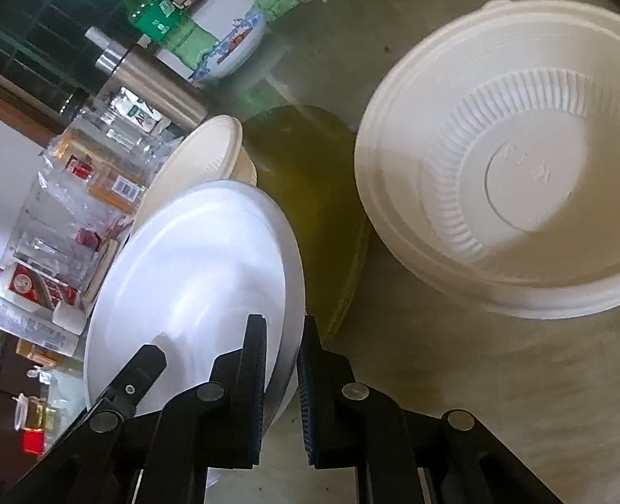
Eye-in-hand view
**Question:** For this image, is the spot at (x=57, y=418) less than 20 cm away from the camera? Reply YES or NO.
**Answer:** NO

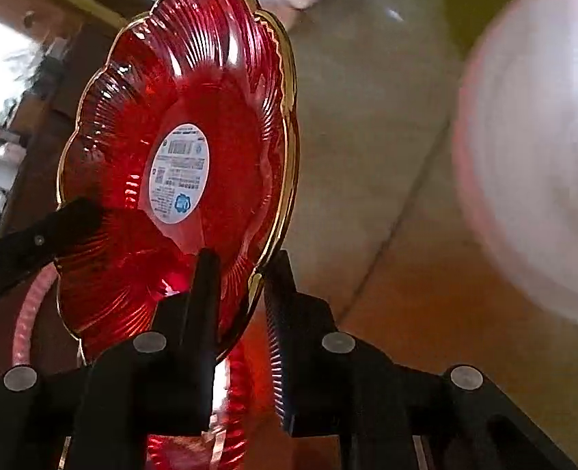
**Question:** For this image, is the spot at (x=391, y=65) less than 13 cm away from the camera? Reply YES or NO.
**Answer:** NO

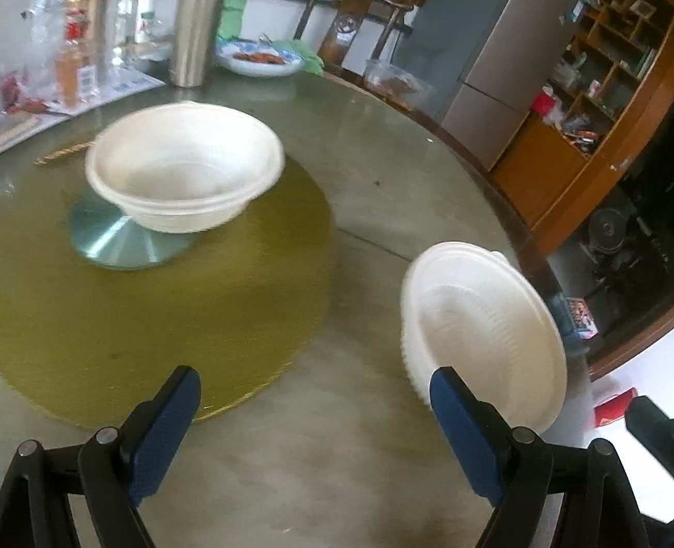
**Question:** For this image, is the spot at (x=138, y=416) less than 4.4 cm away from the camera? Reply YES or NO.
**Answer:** NO

